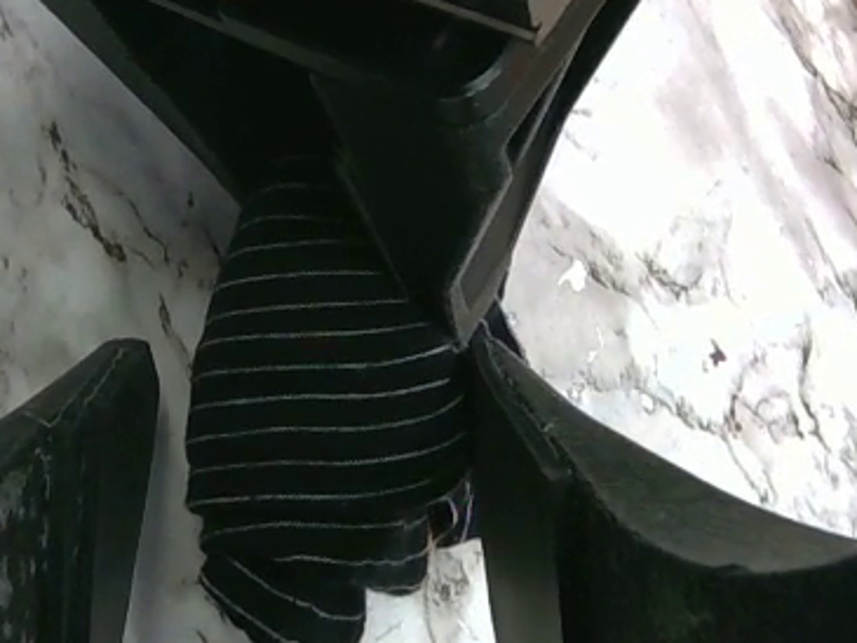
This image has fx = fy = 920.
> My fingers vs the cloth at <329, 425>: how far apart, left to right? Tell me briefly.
0.3 centimeters right, roughly.
